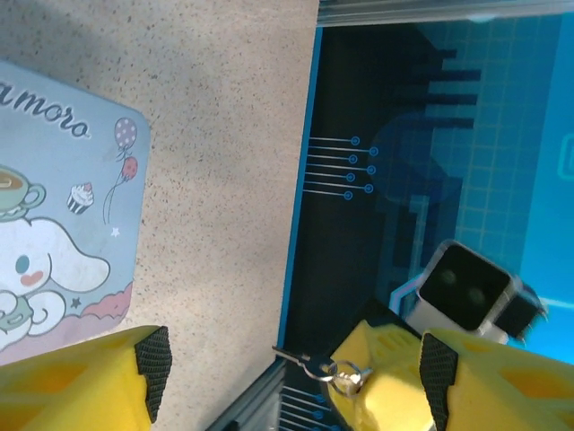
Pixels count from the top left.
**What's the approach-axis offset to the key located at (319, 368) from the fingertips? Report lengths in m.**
0.041 m from the fingertips.

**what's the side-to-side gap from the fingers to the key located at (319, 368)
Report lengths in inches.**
Should be 0.5 in right.

